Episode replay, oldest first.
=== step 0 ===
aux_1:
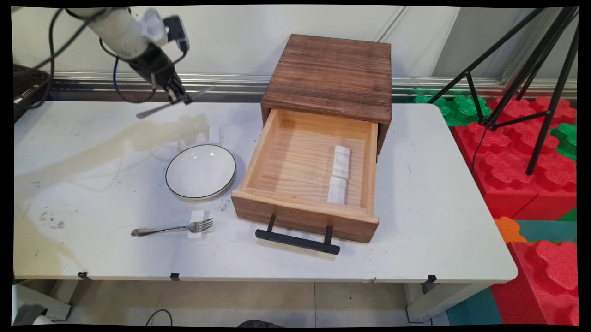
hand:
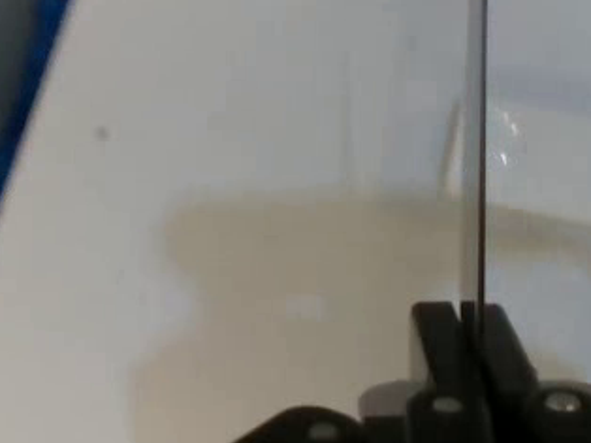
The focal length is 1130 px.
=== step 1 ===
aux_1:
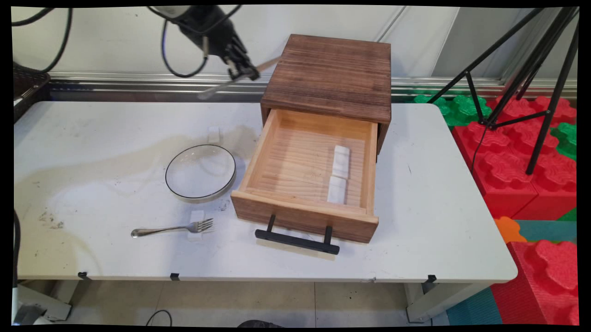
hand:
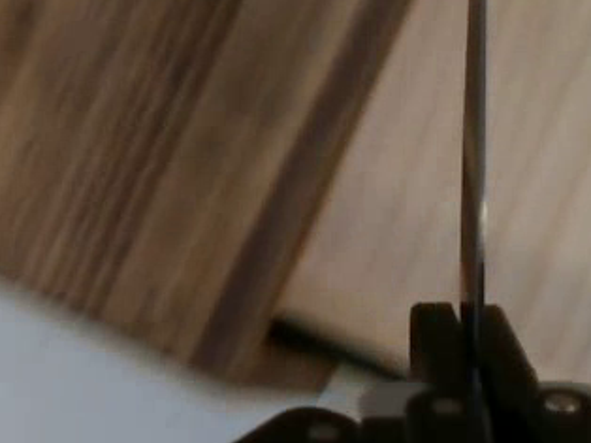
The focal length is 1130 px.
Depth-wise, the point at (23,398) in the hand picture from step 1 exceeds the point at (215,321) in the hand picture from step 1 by 15.1 cm.
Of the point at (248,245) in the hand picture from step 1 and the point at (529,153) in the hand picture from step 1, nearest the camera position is the point at (248,245) in the hand picture from step 1.
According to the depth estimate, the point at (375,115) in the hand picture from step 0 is 35.6 cm from the camera.
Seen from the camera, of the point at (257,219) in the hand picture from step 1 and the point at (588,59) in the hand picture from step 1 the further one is the point at (588,59) in the hand picture from step 1.
